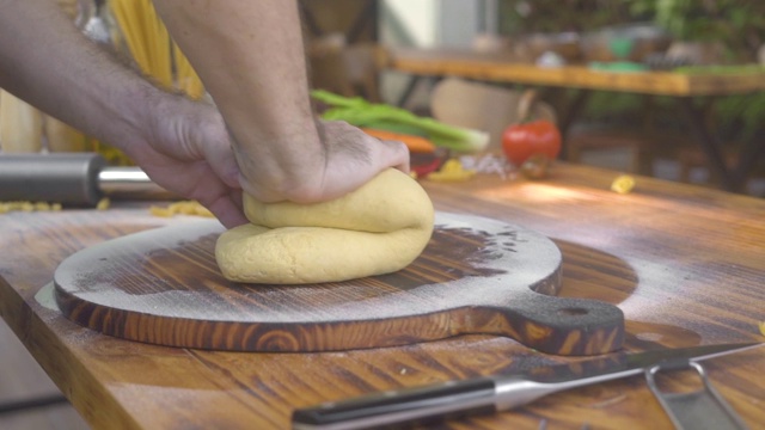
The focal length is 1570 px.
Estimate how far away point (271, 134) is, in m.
1.17
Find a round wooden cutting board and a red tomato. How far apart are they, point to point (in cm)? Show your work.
Round wooden cutting board: at (336, 313), depth: about 117.2 cm
Red tomato: at (531, 141), depth: about 179.1 cm
Offset in the image plane: about 25.8 cm
Depth offset = 179.1 - 117.2 = 61.9 cm
Total distance = sqrt(offset in the image plane^2 + depth offset^2) = sqrt(25.8^2 + 61.9^2) = 67.1 cm
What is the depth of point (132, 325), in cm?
118.5
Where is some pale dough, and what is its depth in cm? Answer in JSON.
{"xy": [330, 235], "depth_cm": 125.7}
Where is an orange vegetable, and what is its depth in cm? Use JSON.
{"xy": [403, 137], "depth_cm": 178.5}
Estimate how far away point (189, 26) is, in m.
1.12
